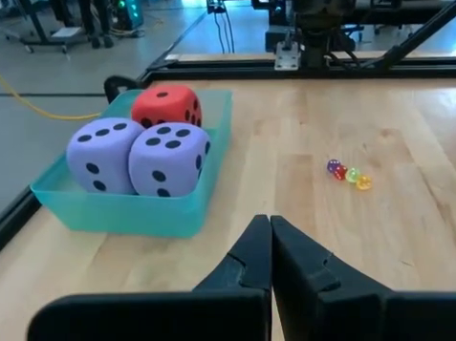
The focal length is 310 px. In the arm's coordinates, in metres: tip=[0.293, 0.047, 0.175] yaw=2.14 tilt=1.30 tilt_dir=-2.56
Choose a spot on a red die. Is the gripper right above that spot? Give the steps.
Red die: pixel (167, 105)
Where the gripper would land: below the image
Error right in the image ≈ -0.114 m
Error up in the image ≈ 0.314 m
Image right, in the arm's axes = (cos(yaw), sin(yaw)) = (cos(2.14), sin(2.14)) = (-0.539, 0.842)
Image up, in the arm's axes = (-sin(yaw), cos(yaw)) = (-0.842, -0.539)
Move = error right × image right + error up × image up = -0.114 × (-0.539, 0.842) + 0.314 × (-0.842, -0.539) = (-0.203, -0.265) m
Target = tip + move = (0.293, 0.047) + (-0.203, -0.265) = (0.090, -0.218) m
Distance to move = √((-0.203)² + (-0.265)²) = 0.334 m
Lined up (within 0.02 m)? 0.334 ≥ 0.02, so no
